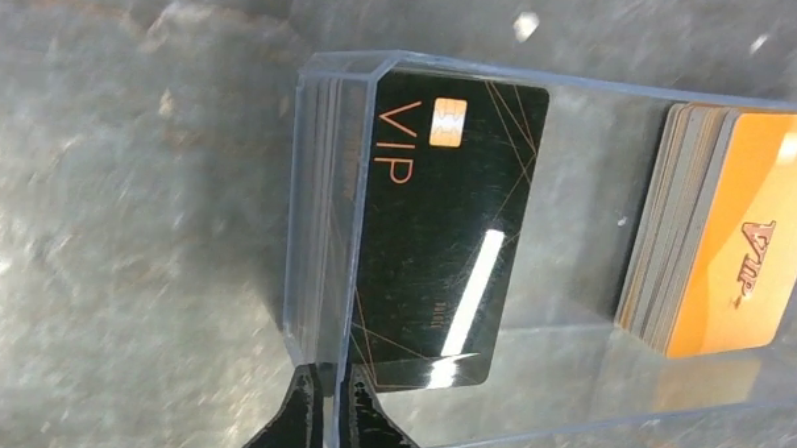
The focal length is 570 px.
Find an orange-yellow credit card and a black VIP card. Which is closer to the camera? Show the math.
Orange-yellow credit card: pixel (785, 154), depth ≈ 18.5 cm
Black VIP card: pixel (455, 125), depth ≈ 13.9 cm
Comparison: 13.9 < 18.5
Closer to the camera: black VIP card
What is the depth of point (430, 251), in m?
0.150
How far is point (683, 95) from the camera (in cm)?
19.8
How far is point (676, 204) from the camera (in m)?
0.199
